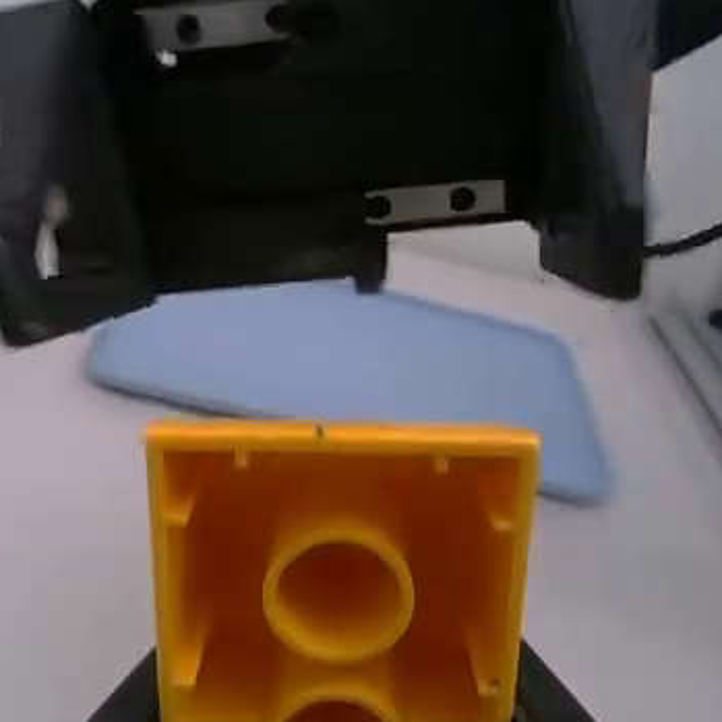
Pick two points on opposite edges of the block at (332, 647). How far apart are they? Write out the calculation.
True span: about 3.2 cm
Endpoints: (158, 647), (520, 647)
Apparent span = 520 - 158 = 362 px
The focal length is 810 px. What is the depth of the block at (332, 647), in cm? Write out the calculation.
Depth = focal length * true span / apparent span = 810 * 3.2 / 362 = 7.2 cm
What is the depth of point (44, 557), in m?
0.402
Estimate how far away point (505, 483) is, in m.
0.072
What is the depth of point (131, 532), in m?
0.432
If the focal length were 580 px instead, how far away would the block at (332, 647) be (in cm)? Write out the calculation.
Depth = focal length * true span / apparent span = 580 * 3.2 / 362 = 5.1 cm
